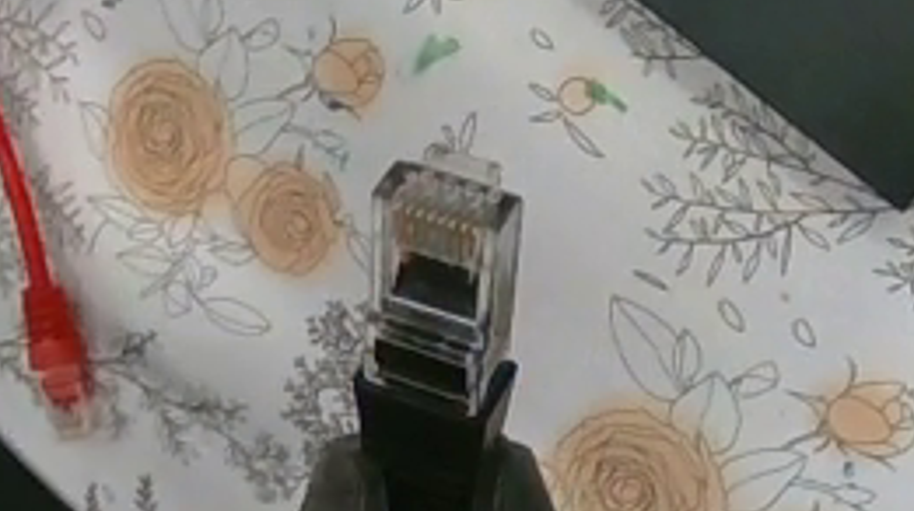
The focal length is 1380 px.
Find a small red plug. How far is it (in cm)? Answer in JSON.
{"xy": [57, 358], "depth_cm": 36.1}
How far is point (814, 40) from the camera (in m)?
0.25
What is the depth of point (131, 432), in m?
0.37
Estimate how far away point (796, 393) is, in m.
0.28
